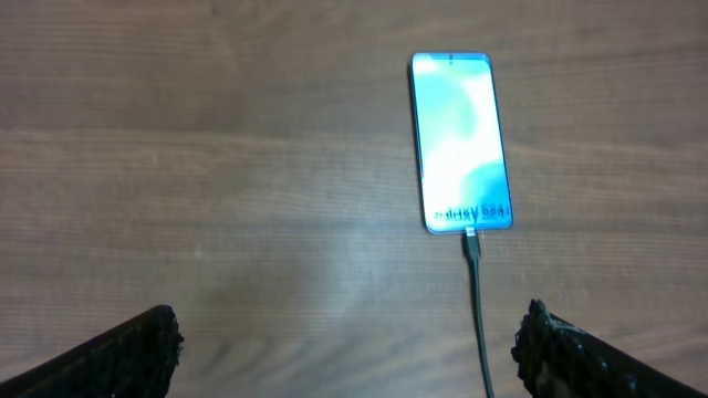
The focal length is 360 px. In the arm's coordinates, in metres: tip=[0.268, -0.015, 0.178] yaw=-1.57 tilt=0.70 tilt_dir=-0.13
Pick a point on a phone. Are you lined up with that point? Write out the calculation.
Phone: pixel (456, 114)
Going straight down, the gripper lands at: (326, 300)
Gap right in the image ≈ 0.107 m
Gap up in the image ≈ 0.157 m
Image right, in the arm's axes = (cos(yaw), sin(yaw)) = (cos(-1.57), sin(-1.57)) = (0.001, -1.000)
Image up, in the arm's axes = (-sin(yaw), cos(yaw)) = (1.000, 0.001)
Move = gap right · image right + gap up · image up = 0.107 · (0.001, -1.000) + 0.157 · (1.000, 0.001) = (0.157, -0.107) m
Goal = tip + move = (0.268, -0.015) + (0.157, -0.107) = (0.425, -0.122) m
Length of the move = √(0.157² + (-0.107)²) = 0.190 m
Lined up (within 0.02 m)? 0.190 ≥ 0.02, so no
